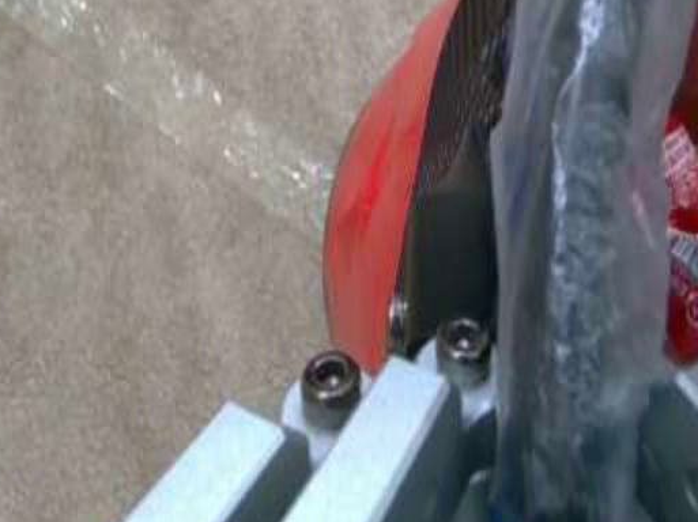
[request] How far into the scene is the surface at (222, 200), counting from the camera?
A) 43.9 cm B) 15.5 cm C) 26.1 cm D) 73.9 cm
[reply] A)
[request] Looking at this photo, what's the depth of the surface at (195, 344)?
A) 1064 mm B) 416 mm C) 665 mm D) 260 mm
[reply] B)
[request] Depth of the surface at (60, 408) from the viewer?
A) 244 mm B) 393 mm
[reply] B)
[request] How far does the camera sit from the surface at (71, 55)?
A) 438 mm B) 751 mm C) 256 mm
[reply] A)
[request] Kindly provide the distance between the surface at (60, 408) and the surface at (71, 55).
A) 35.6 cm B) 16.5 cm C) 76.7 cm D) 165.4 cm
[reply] B)
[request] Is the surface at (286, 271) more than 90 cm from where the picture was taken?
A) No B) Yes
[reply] A)
